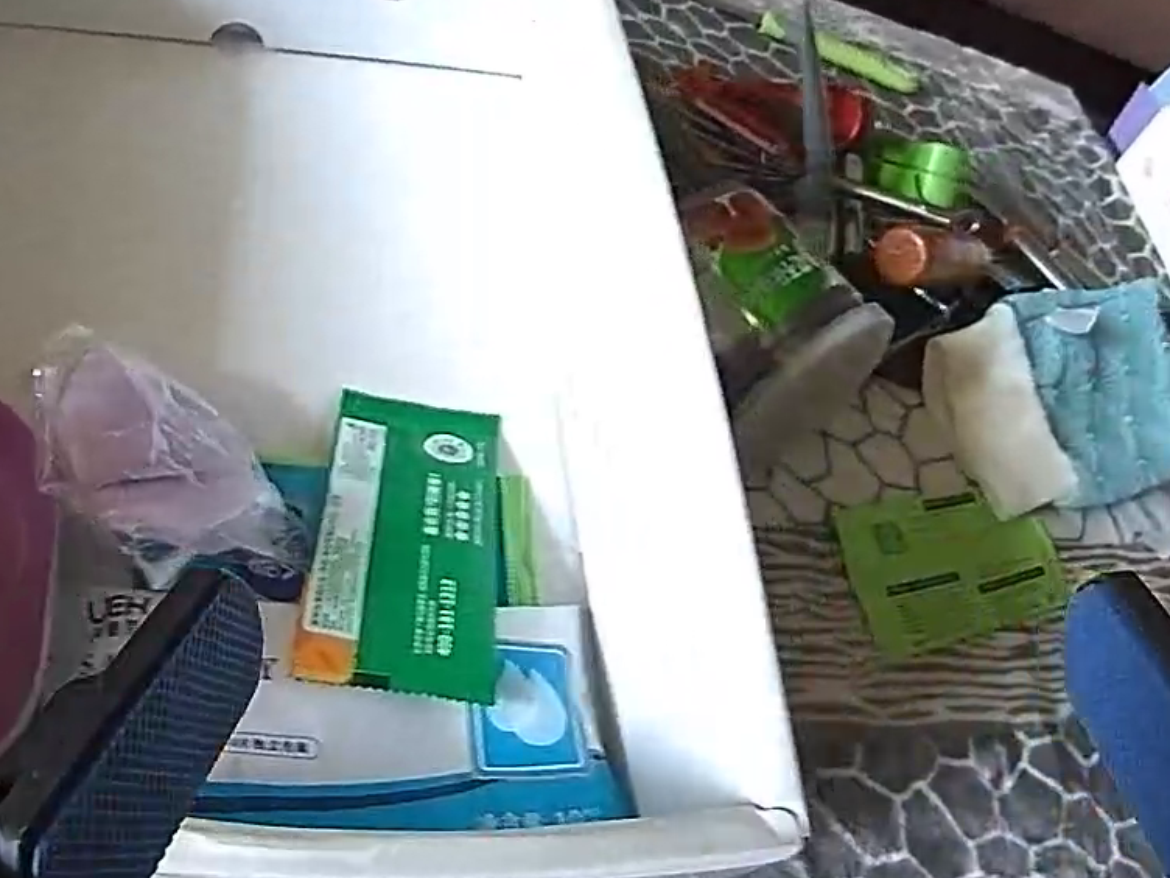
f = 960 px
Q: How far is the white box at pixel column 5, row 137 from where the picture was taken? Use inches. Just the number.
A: 13.6
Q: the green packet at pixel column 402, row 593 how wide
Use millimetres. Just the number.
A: 57
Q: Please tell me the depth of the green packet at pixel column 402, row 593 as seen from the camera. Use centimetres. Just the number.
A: 26.6
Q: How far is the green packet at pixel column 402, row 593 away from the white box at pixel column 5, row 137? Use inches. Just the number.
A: 10.8
